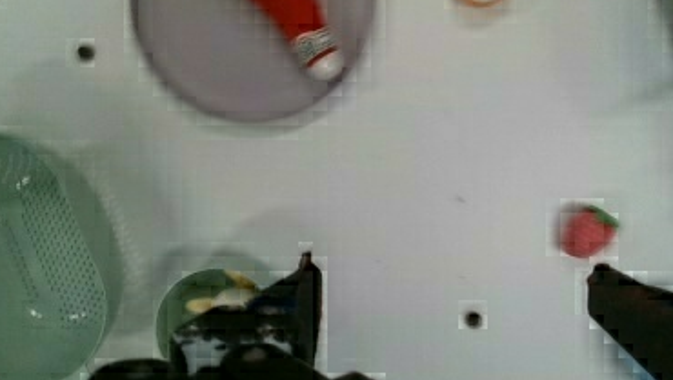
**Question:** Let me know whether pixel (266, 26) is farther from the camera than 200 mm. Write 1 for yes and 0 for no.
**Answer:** 1

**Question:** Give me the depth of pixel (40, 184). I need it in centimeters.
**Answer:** About 55.6 cm.

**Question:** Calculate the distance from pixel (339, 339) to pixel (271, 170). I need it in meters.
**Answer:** About 0.194 m.

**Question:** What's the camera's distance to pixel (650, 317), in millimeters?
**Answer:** About 139 mm.

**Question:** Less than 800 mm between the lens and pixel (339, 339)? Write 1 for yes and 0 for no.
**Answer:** 1

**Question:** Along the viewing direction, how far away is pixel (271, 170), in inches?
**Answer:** About 23.1 in.

